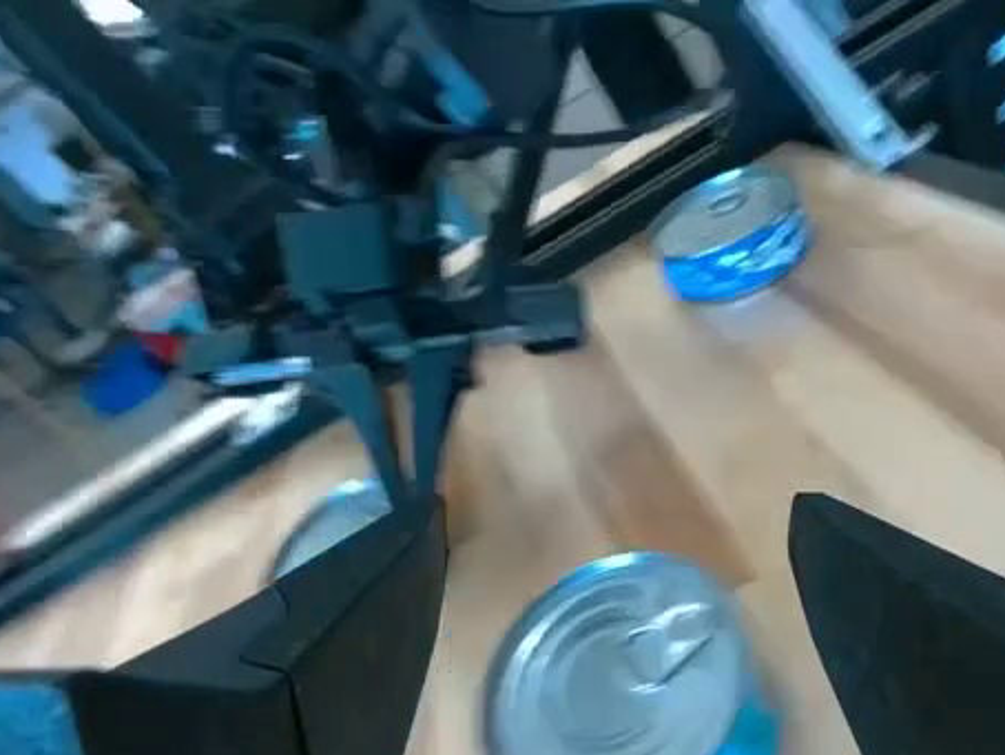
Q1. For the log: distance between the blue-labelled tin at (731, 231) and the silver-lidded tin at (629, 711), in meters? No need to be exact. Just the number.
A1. 0.26

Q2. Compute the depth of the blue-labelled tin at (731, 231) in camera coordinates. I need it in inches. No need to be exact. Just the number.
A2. 15

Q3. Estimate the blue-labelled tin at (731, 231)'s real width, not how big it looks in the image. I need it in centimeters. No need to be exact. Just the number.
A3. 8

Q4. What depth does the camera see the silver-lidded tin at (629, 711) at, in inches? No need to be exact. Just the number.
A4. 8

